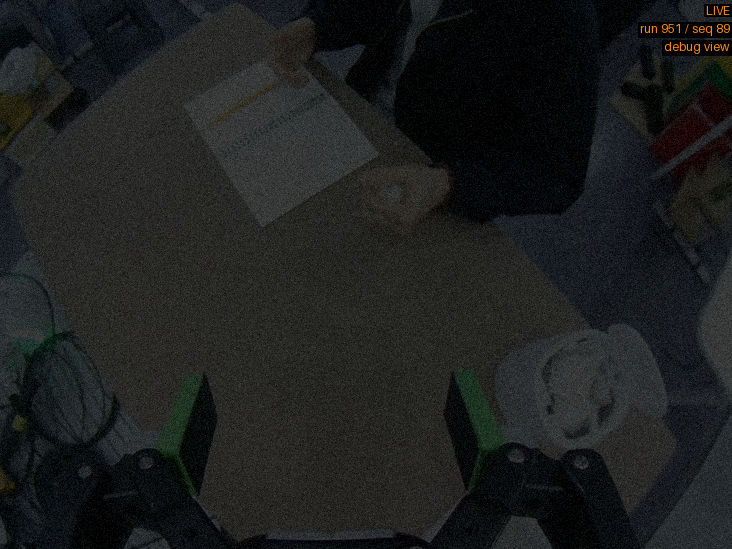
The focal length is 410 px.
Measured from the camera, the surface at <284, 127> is 61.5 cm away.
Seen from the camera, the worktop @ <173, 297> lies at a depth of 55.5 cm.
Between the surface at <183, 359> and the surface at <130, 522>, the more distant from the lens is the surface at <183, 359>.
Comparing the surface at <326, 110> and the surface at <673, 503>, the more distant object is the surface at <673, 503>.
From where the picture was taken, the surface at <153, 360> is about 53.5 cm away.
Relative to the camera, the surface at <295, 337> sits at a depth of 55.4 cm.
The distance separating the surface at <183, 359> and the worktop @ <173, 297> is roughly 9.0 cm.
